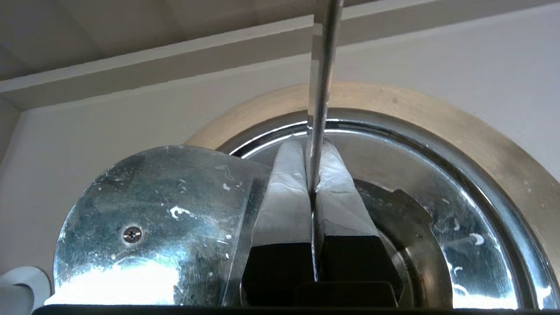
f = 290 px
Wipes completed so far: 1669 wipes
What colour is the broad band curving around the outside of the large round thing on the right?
It is tan.

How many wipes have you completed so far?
I have completed 1669 wipes so far.

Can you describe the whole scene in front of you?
A large, shiny round metal object with a tan outer band is in view, in front of a pale flat surface with a raised edge. On the left is a reflective piece with a rounded outline and a small round fitting on it. My gripper's pale fingers with black bases reach up from the bottom, with a thin upright edge between them.

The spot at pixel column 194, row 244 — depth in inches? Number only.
5.4

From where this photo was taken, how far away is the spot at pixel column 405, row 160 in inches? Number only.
7.9

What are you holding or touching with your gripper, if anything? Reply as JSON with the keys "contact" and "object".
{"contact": true, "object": "thin, flat strip or edge between the fingers"}

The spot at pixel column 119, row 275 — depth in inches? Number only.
5.0

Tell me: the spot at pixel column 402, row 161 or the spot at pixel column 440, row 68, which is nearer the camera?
spot at pixel column 402, row 161

